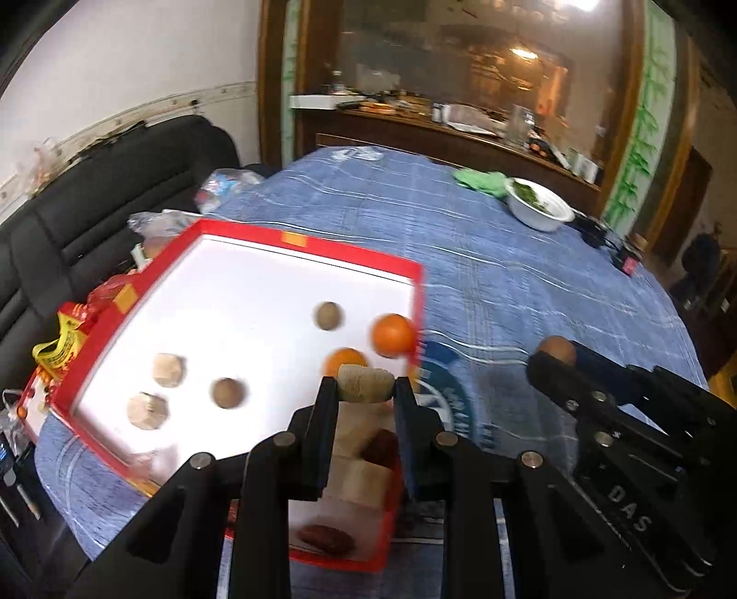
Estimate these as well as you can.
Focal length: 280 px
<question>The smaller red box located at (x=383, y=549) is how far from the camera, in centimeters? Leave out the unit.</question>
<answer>11.6</answer>
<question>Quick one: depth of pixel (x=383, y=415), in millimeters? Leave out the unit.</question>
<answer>175</answer>
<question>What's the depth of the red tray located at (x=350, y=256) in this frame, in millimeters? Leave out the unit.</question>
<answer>279</answer>
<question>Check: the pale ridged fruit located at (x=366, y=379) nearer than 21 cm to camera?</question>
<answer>yes</answer>
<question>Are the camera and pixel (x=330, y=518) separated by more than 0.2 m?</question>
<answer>no</answer>
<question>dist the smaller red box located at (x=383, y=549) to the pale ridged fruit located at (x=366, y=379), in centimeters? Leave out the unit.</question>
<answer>10.4</answer>
